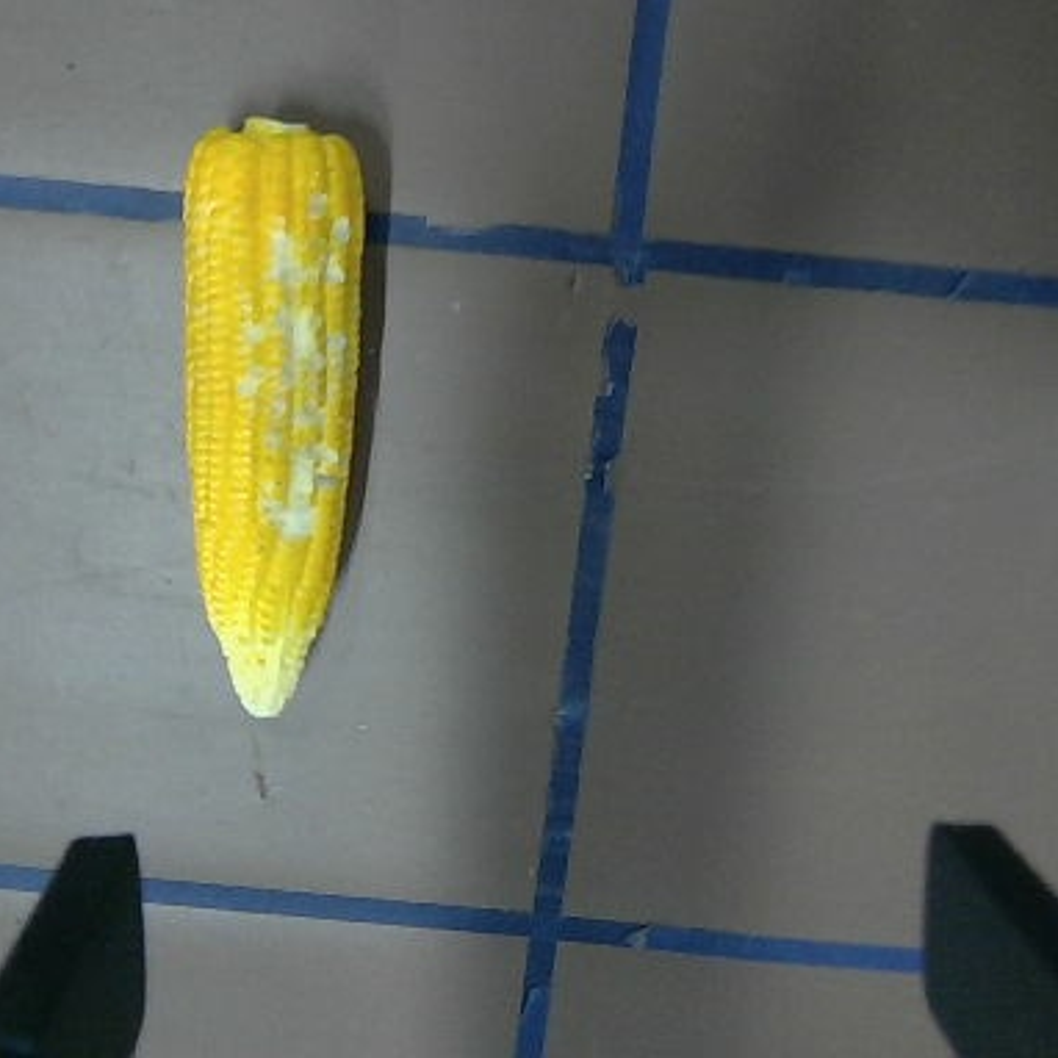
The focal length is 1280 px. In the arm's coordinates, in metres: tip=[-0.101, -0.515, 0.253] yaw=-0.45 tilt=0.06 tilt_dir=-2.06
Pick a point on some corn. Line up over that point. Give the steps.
Corn: at (270, 206)
Going straight down, the gripper lands at: (468, 443)
Gap right in the image ≈ -0.054 m
Gap up in the image ≈ 0.077 m
Image right, in the arm's axes = (cos(yaw), sin(yaw)) = (cos(-0.45), sin(-0.45)) = (0.900, -0.435)
Image up, in the arm's axes = (-sin(yaw), cos(yaw)) = (0.435, 0.900)
Move = gap right × image right + gap up × image up = -0.054 × (0.900, -0.435) + 0.077 × (0.435, 0.900) = (-0.015, 0.093) m
Goal = tip + move = (-0.101, -0.515) + (-0.015, 0.093) = (-0.116, -0.422) m
Length of the move = √((-0.015)² + 0.093²) = 0.094 m
Lined up before moving (within 0.02 m)? 0.094 ≥ 0.02, so no
